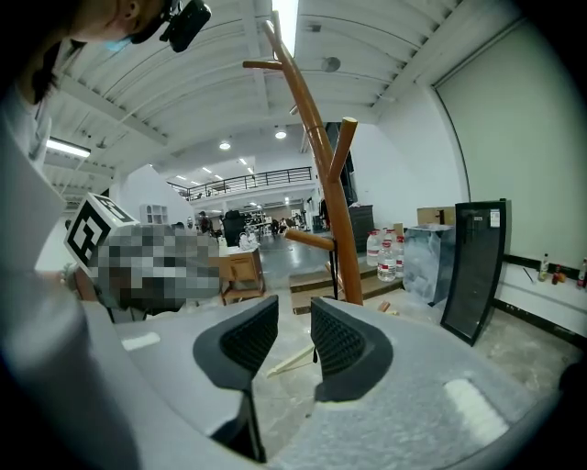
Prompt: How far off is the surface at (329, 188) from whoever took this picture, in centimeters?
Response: 20.5

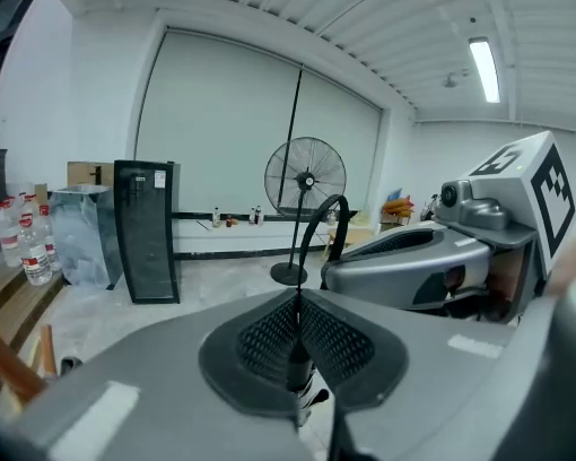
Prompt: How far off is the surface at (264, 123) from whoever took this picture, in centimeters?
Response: 174.3

